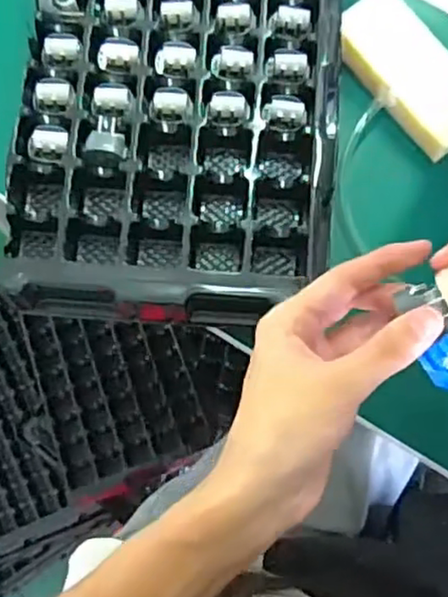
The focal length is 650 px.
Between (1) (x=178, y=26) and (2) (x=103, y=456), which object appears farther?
(2) (x=103, y=456)

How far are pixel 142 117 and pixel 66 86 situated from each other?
54 millimetres

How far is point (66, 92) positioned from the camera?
421 millimetres

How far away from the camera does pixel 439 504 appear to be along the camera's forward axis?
537mm

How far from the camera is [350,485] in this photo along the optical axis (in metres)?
0.513

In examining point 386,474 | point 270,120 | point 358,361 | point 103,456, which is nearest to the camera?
point 358,361

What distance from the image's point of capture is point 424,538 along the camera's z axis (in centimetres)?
53.5

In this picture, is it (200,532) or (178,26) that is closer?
(200,532)

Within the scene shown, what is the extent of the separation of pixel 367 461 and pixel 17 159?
33.5 cm

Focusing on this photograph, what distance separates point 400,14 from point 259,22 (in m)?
0.107

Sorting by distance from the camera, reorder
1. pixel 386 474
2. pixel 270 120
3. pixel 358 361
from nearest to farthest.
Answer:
1. pixel 358 361
2. pixel 270 120
3. pixel 386 474

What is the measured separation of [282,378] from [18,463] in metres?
0.852

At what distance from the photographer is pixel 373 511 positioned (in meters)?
0.548

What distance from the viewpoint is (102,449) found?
2.731 ft

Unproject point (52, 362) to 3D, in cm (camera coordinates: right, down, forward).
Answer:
(-23.3, 8.7, 89.8)

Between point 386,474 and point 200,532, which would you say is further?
point 386,474

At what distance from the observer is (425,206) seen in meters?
0.482

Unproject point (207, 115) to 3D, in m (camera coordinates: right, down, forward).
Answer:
(-0.010, -0.115, 0.414)

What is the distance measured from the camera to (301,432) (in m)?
0.266

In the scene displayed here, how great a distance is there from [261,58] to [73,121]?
127 mm

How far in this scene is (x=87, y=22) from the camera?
16.98 inches

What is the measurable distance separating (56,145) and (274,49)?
15.3 centimetres

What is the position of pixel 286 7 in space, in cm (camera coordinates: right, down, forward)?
(4.1, -19.1, 43.0)
